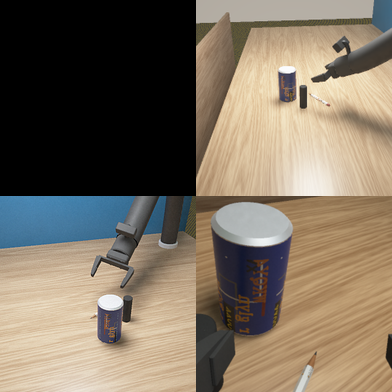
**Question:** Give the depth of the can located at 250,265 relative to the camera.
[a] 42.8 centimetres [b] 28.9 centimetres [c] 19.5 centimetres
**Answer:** c

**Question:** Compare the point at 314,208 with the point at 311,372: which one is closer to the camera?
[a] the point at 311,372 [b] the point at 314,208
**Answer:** a

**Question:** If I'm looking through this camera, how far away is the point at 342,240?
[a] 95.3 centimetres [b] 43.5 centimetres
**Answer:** b

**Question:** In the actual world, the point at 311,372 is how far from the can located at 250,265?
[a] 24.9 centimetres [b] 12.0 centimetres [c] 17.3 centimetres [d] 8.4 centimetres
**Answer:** b

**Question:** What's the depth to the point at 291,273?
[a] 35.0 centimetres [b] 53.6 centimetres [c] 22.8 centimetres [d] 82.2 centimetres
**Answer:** a

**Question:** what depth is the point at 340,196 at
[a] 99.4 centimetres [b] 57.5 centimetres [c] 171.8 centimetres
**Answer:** b

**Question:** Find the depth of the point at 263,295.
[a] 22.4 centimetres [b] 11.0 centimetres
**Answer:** a

